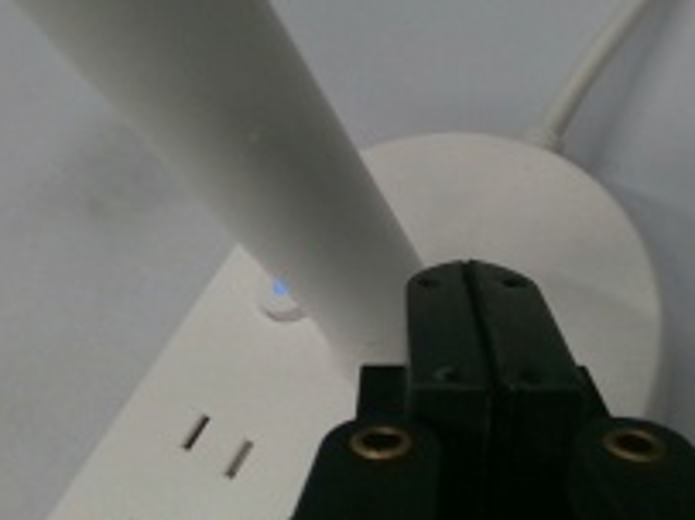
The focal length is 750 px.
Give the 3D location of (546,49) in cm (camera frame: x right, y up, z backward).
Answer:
(5.5, 5.8, -20.2)

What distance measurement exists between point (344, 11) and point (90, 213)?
4.13 inches

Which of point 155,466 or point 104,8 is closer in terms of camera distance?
point 104,8

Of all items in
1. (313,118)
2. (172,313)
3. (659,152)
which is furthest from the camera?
(172,313)

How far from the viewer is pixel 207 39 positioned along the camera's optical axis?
0.079m

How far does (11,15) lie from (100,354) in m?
0.192

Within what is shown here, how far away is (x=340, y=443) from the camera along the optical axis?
0.231ft

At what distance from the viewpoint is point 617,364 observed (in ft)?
0.417

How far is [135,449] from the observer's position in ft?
0.506

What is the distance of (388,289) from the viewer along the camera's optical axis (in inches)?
3.96

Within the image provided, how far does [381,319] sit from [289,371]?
0.157 feet

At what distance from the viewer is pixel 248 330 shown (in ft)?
0.519

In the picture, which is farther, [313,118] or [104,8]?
[313,118]

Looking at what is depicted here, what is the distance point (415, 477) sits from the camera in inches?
2.57

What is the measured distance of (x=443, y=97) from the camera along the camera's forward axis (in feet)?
0.683

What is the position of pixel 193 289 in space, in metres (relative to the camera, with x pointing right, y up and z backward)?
(-0.043, -0.008, -0.211)

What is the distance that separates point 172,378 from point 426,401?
0.317 ft

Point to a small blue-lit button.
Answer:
[282,306]

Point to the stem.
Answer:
(179, 76)
